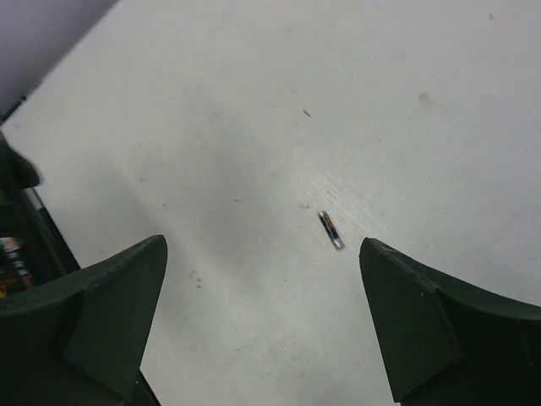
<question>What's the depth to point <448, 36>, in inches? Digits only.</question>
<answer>14.4</answer>
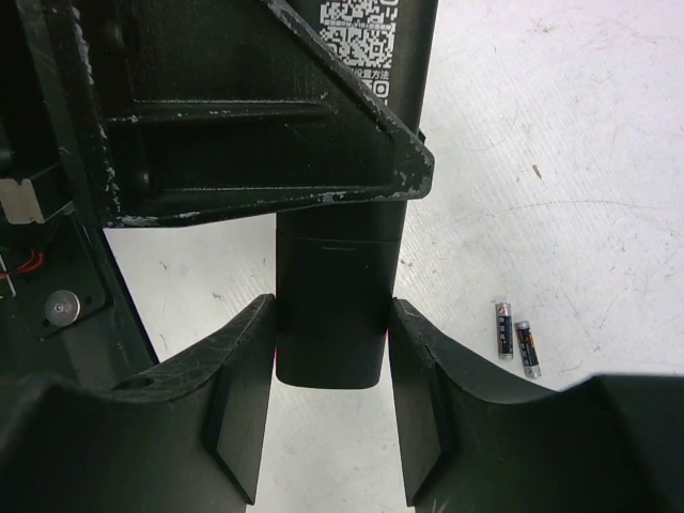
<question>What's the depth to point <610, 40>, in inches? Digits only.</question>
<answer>13.7</answer>
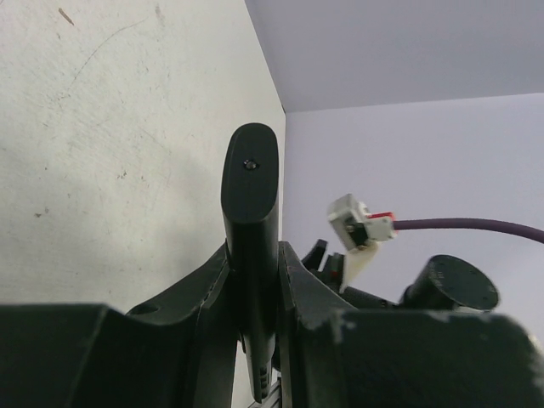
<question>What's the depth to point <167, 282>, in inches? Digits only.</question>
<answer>13.1</answer>
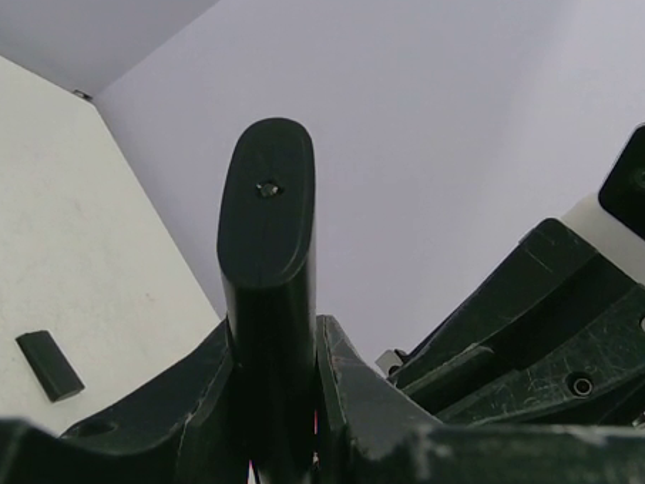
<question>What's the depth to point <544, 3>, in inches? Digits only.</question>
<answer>34.3</answer>
